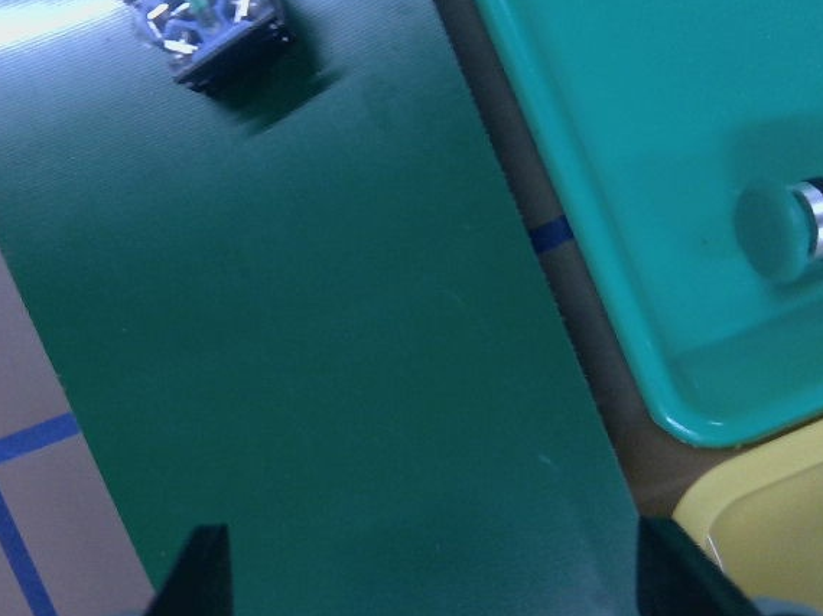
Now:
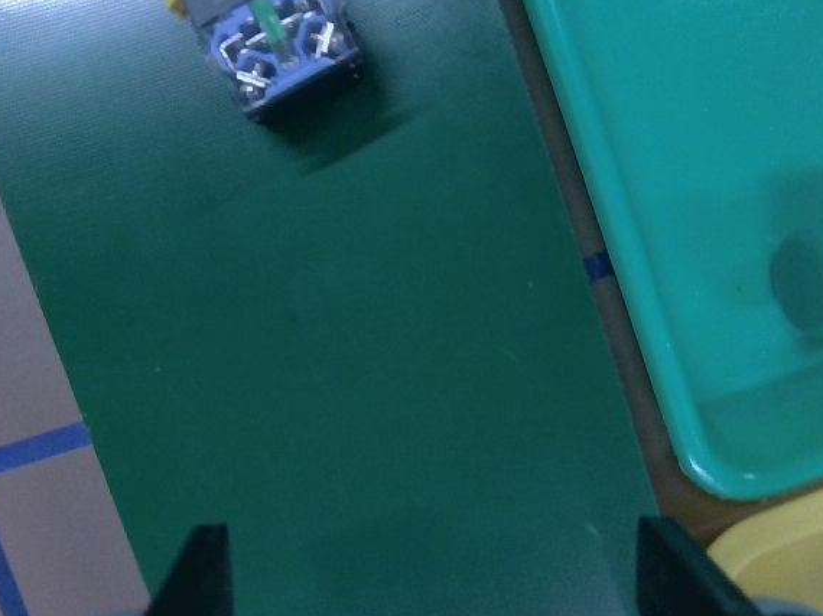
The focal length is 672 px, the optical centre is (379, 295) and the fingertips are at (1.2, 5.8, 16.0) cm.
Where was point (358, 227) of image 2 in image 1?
[301, 186]
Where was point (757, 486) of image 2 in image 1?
[730, 433]
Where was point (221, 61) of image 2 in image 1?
[149, 32]
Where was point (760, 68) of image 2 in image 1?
[711, 25]
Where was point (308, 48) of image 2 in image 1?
[228, 13]
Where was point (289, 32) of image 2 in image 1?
[210, 0]
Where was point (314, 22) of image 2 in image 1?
out of view
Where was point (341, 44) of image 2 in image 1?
[259, 7]
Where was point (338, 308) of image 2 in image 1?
[290, 267]
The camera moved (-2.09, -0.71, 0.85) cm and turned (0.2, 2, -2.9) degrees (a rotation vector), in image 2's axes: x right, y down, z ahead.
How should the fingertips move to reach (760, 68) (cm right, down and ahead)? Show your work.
Match in image 1: (711, 25)
Lens distortion: small
With the camera's turn undone = (711, 25) rotated by (-0.2, -2, 2.9) degrees = (695, 48)
Shift in x = 695 − 760 = -65 px
Pixels from centre = 695 − 379 = 316 px
Depth = (focal length × move right − pixels from centre × move ahead) / shift = (672 × (-2.09) − 316 × 0.85) / (-65) = (-1404.48 − 268.6) / (-65) = -1673.08 / (-65) = 25.7 cm
Right of the camera = (x − centre x) × depth / focal length = (760 − 379) × 25.7 / 672 = 14.6 cm
Down from the camera = (y − centre y) × depth / focal length = (68 − 295) × 25.7 / 672 = -8.7 cm
From the fingertips = (right, down, depth) − fingertips = (14.6, -8.7, 25.7) − (1.2, 5.8, 16.0) = (13.4, -14.5, 9.7) cm
Between the fingers? no
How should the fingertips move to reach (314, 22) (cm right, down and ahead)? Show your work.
Match in image 1: out of view, so can't triangulate
Depth by eye ≈ 17.2 cm
Right of the camera = (x − centre x) × depth / focal length = (314 − 379) × 17.2 / 672 = -1.7 cm
Down from the camera = (y − centre y) × depth / focal length = (22 − 295) × 17.2 / 672 = -7.0 cm
From the fingertips = (right, down, depth) − fingertips = (-1.7, -7.0, 17.2) − (1.2, 5.8, 16.0) = (-2.9, -12.8, 1.2) cm
Between the fingers? no
